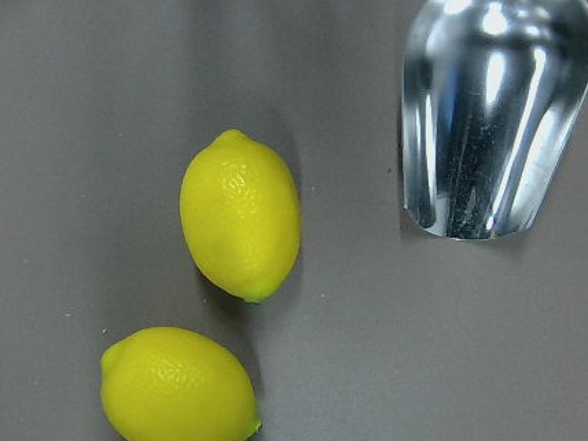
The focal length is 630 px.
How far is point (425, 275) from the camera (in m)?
0.372
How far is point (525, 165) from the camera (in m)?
0.341
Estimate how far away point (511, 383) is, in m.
0.368
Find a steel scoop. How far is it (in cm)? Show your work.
Pixel: (500, 57)
Edges: (408, 37), (582, 102)
Size in the image = √((582 - 408)² + (102 - 37)²) = 186 px
Actual size ≈ 9.6 cm
Distance = focal length × actual size / size in the image = 630 × 9.6 / 186 = 32.5 cm
